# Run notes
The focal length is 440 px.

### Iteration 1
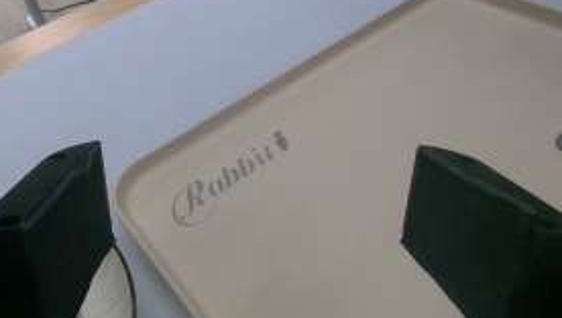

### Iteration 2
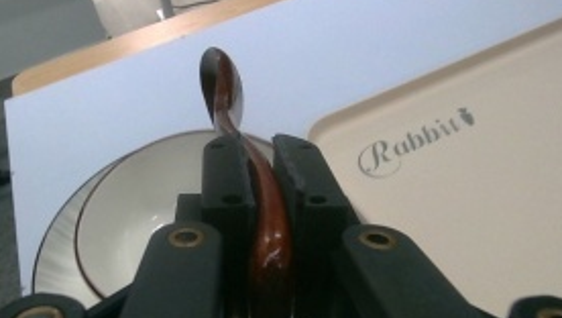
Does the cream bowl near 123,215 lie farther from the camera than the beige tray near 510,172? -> nope
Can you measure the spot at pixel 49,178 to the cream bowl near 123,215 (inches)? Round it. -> 6
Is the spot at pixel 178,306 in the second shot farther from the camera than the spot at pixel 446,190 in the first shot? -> nope
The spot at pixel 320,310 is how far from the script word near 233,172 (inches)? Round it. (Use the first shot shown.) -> 5
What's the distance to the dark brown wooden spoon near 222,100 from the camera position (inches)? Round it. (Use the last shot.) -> 7
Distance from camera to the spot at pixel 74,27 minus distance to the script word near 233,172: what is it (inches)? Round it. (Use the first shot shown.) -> 8
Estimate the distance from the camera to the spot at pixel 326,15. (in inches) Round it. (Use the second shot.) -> 19
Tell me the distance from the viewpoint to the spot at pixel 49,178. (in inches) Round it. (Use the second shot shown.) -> 13
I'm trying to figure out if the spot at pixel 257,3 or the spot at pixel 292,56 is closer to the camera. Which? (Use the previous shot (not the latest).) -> spot at pixel 292,56
